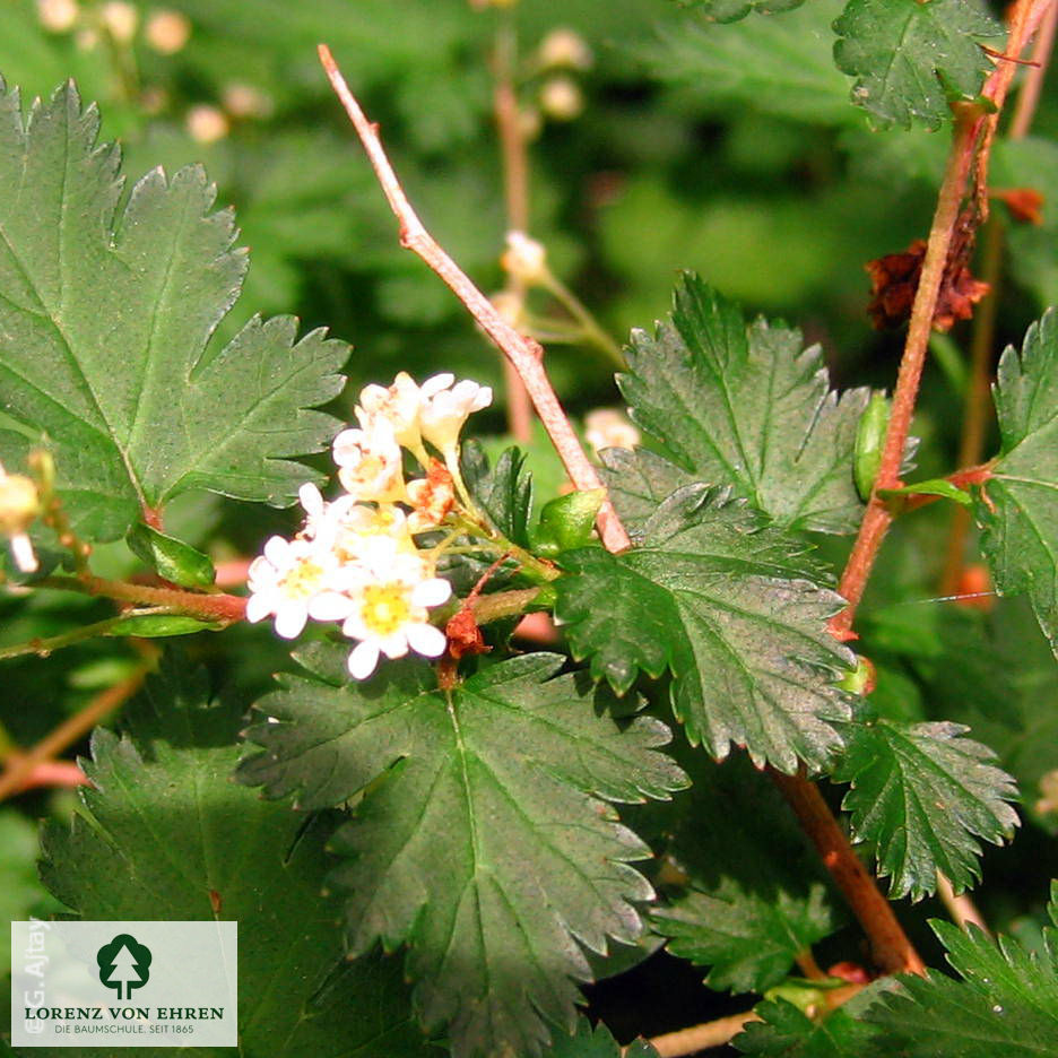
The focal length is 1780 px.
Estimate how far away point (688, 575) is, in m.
0.10
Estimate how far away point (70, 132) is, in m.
0.11
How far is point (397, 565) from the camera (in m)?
0.10
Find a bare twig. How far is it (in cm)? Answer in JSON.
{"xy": [482, 312], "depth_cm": 11.1}
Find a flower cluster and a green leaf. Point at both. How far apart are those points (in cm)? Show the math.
Flower cluster: at (373, 528), depth ≈ 10.4 cm
Green leaf: at (716, 629), depth ≈ 10.2 cm
Difference across the image ≈ 2.1 cm
Depth difference = 10.4 - 10.2 = 0.2 cm
Total distance = √(difference across the image² + depth difference²) = √(2.1² + 0.2²) = 2.1 cm
